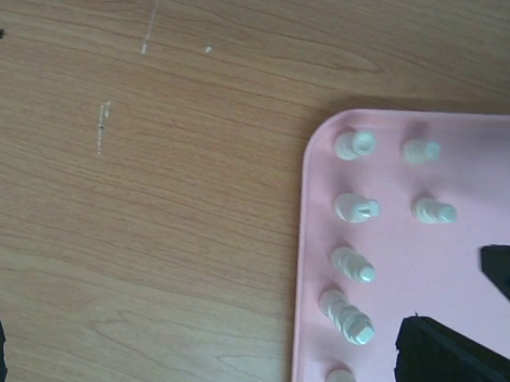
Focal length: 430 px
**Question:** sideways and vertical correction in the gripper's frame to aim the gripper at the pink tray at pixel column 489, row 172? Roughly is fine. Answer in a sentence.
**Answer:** To center the pink tray at pixel column 489, row 172 on the tool axis, the gripper moves 18 cm right and 3 cm down.

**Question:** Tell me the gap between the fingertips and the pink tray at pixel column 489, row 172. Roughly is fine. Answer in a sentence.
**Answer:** The pink tray sits 25 cm from the gripper's fingertips.

